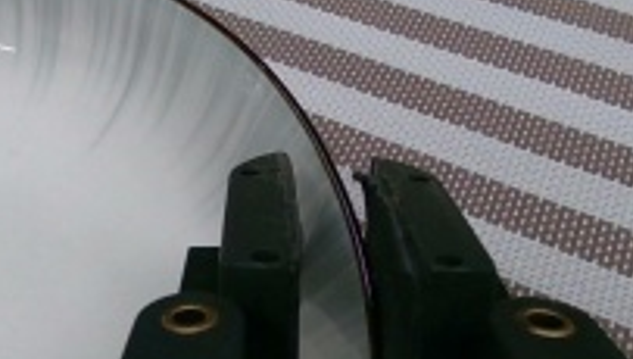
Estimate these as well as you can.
Find the distance between pixel <609, 163> and the camera.
Answer: 0.157 metres
In the actual world, pixel <400, 188> is how far from pixel <609, 163>?
Answer: 0.084 metres
Give the depth of pixel <60, 138> relative to the camera.
Answer: 0.139 metres
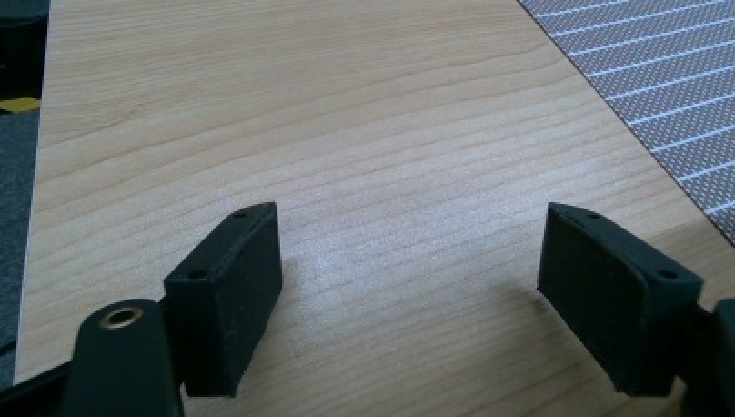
Find the distance between pixel <472, 397> and the camera.
Answer: 0.094 metres
In the actual world, pixel <473, 81> is how far from pixel <350, 79>?
Answer: 0.047 metres
Give the depth of pixel <443, 93> relative to the camera.
Answer: 0.145 metres
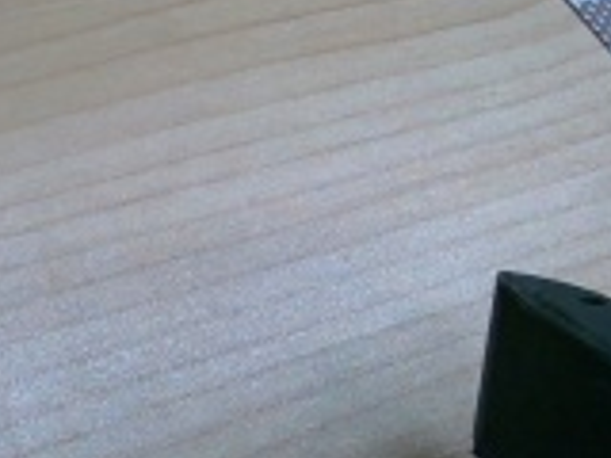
Find the distance between pixel <158, 5> and the camera.
Answer: 0.148 metres
In the actual world, pixel <158, 5> is how far from pixel <544, 47>?
Answer: 0.069 metres
Give the depth of pixel <486, 185> relative to the camera.
Answer: 0.141 metres
